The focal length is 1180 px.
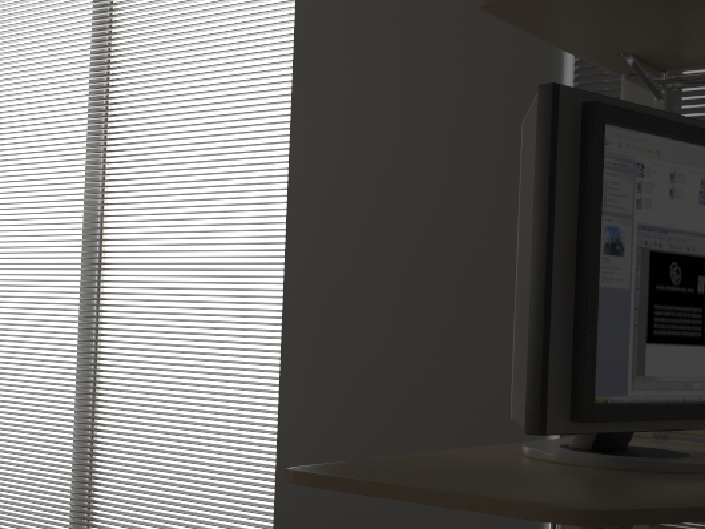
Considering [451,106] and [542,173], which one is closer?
[542,173]

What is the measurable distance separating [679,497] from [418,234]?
2013 millimetres

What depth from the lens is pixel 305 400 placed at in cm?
331

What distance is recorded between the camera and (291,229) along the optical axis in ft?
11.1

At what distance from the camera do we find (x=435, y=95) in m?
3.14

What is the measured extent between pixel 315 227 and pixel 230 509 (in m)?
0.98

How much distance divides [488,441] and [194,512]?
109 centimetres

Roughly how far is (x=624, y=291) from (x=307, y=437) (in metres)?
2.05

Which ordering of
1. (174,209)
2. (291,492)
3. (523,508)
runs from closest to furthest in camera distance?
1. (523,508)
2. (291,492)
3. (174,209)

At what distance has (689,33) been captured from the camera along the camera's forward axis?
167cm

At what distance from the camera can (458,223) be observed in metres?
3.08

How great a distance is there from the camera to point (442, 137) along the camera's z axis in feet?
10.2

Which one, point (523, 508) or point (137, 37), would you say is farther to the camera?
point (137, 37)

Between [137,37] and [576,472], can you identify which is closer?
[576,472]

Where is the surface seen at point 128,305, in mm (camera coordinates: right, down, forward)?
(-736, 133, 3828)

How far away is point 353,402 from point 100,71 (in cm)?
156

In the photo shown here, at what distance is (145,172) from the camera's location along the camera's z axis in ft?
12.5

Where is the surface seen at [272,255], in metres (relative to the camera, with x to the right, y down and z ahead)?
(-0.24, -0.03, 3.50)

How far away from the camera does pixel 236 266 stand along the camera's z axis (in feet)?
12.2

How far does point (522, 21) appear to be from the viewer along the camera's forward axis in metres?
1.62

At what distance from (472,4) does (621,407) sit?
1945 mm

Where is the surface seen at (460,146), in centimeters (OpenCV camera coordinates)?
(28, -30, 309)

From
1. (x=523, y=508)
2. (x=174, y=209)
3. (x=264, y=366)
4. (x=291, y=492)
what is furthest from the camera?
(x=174, y=209)
